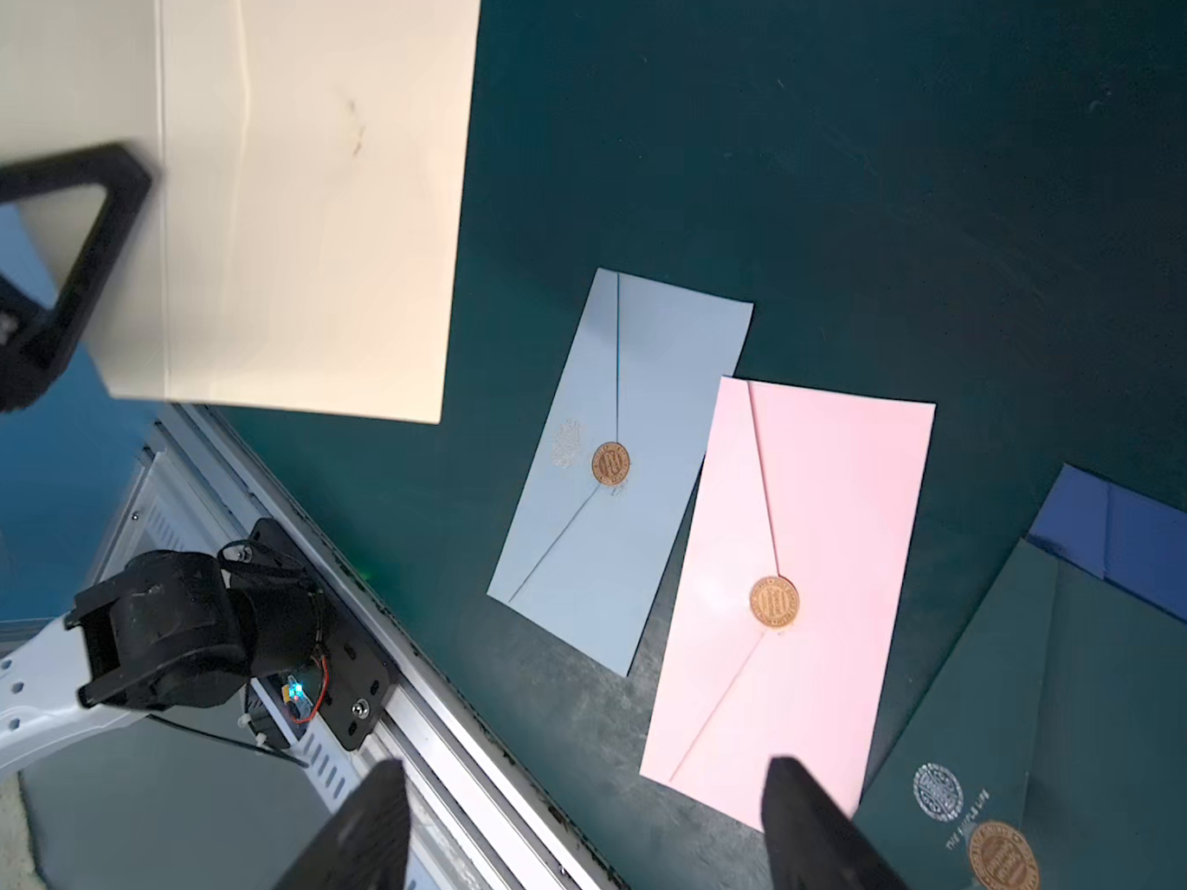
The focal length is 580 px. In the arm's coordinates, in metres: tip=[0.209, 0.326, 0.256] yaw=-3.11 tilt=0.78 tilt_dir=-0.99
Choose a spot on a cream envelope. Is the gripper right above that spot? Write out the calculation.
Cream envelope: pixel (281, 206)
Going straight down, the gripper lands at: (790, 650)
Error right in the picture ≈ -0.131 m
Error up in the picture ≈ 0.152 m
Picture right, in the arm's axes = (cos(yaw), sin(yaw)) = (cos(-3.11), sin(-3.11)) = (-1.000, -0.032)
Picture up, in the arm's axes = (-sin(yaw), cos(yaw)) = (0.032, -1.000)
Move = error right × picture right + error up × picture up = -0.131 × (-1.000, -0.032) + 0.152 × (0.032, -1.000) = (0.136, -0.148) m
Goal = tip + move = (0.209, 0.326) + (0.136, -0.148) = (0.345, 0.178) m
Distance to move = √(0.136² + (-0.148)²) = 0.201 m
Lined up (within 0.02 m)? 0.201 ≥ 0.02, so no
